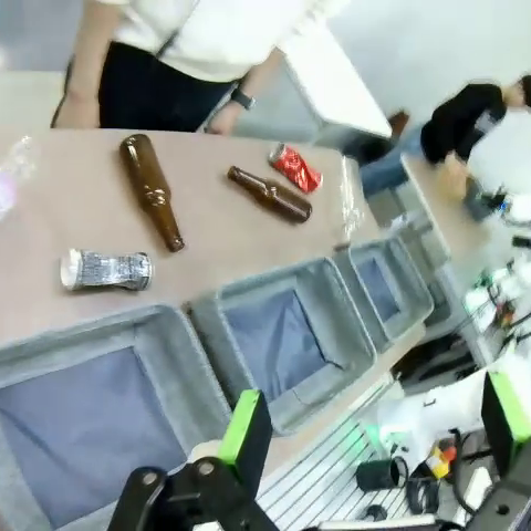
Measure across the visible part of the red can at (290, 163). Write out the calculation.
True span ≈ 13.1 cm
Opposite edges: (273, 149), (317, 186)
Span in the image = √((317 - 273)² + (186 - 149)²) = 57 px
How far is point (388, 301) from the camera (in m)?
0.998
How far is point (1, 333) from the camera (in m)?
0.340
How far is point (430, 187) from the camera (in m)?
2.140
